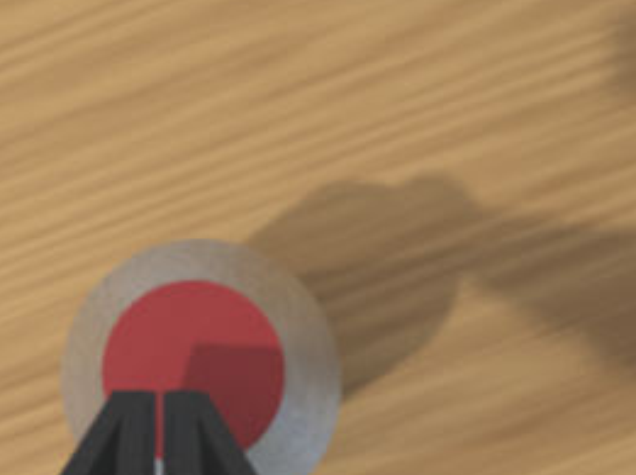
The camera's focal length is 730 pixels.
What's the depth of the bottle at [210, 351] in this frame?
The camera is 119mm from the bottle at [210, 351].

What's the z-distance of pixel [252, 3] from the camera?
Depth: 273mm.

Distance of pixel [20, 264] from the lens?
Around 241mm.

